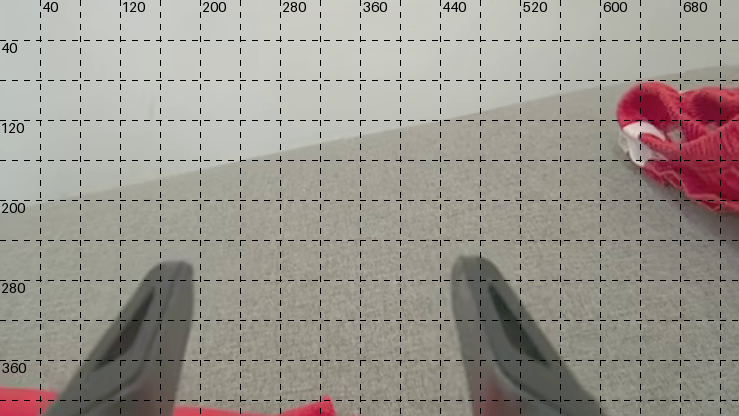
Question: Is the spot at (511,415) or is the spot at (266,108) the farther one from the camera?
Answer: the spot at (266,108)

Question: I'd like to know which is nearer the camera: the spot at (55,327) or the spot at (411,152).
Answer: the spot at (55,327)

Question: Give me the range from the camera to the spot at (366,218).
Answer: 34.5 centimetres

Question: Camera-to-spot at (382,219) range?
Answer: 34.2 centimetres

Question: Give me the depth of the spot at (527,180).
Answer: 35.2 centimetres

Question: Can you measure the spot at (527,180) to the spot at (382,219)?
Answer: 8.1 centimetres

